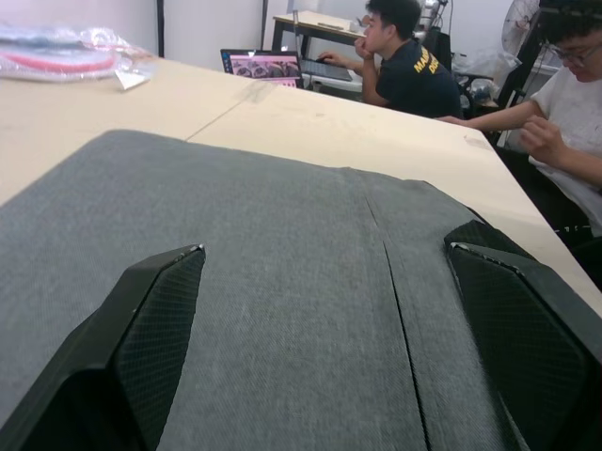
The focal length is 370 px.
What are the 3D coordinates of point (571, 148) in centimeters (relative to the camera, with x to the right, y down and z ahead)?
(62.9, -18.2, 83.8)

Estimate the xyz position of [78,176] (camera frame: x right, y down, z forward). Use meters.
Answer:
(-0.143, -0.033, 0.237)

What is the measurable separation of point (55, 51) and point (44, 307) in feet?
1.875

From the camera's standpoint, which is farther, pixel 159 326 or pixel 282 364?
pixel 282 364

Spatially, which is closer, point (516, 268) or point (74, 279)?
point (516, 268)

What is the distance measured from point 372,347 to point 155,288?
0.102 m

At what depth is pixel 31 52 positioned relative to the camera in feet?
1.714

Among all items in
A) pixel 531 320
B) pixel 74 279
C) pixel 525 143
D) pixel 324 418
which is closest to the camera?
pixel 531 320

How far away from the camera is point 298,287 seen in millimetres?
172

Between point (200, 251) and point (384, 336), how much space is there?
0.293 ft

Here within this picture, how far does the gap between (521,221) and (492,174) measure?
0.135 meters

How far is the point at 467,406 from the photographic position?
5.12 inches

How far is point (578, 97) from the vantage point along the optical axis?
0.907 metres

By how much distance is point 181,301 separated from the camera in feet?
0.282

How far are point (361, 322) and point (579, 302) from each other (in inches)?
3.89

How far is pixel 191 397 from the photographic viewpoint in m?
0.124

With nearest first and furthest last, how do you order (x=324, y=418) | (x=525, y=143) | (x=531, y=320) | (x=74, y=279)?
1. (x=531, y=320)
2. (x=324, y=418)
3. (x=74, y=279)
4. (x=525, y=143)

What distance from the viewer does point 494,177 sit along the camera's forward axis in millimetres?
500

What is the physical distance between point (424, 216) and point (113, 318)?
217 millimetres

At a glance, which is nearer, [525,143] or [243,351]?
[243,351]

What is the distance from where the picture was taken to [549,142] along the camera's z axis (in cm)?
83.2

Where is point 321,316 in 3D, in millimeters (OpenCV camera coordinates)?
(9, 38, 159)

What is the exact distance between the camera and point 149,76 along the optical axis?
1.978ft
